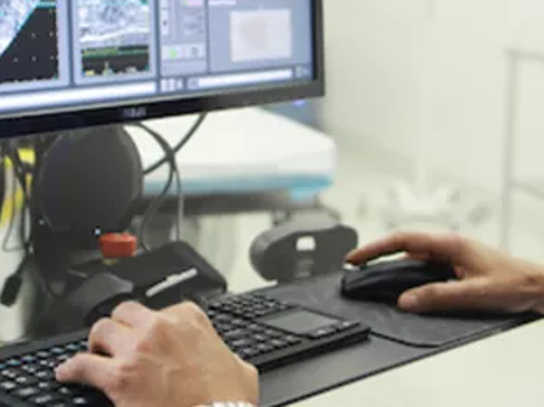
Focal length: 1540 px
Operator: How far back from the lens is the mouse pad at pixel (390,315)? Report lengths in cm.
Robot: 139.1 cm.
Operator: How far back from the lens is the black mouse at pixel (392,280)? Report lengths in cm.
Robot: 143.1 cm.
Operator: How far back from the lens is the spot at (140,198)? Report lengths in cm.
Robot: 160.2 cm.
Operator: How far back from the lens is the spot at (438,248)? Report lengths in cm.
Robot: 147.4 cm.
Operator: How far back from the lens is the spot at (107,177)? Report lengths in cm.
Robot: 156.2 cm.
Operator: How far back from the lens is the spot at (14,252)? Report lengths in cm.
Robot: 151.5 cm.
